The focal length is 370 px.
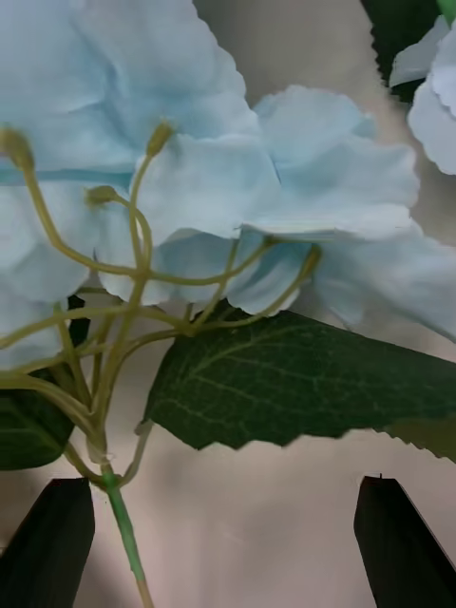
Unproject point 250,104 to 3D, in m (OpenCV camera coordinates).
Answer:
(0.008, -0.067, 0.125)

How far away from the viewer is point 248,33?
12.4cm

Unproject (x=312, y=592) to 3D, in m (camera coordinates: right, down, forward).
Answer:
(0.033, 0.111, 0.142)

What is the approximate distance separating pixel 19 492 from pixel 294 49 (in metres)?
0.191

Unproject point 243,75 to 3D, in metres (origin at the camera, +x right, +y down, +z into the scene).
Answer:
(0.006, -0.078, 0.125)

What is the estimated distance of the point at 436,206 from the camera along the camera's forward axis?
0.126 metres

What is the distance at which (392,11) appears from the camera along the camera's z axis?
0.120 meters

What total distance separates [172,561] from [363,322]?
11.8 cm

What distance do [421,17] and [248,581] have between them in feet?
0.688

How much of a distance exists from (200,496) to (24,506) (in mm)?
70

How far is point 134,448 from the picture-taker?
0.460 feet

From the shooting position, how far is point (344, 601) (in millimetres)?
142

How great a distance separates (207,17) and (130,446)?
15.5 centimetres

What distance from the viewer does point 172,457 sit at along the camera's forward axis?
5.50 inches

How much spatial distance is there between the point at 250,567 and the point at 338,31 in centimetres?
19.6

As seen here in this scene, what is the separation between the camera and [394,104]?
0.405ft

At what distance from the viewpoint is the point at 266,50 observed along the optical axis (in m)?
0.124

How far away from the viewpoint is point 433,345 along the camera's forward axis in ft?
0.428
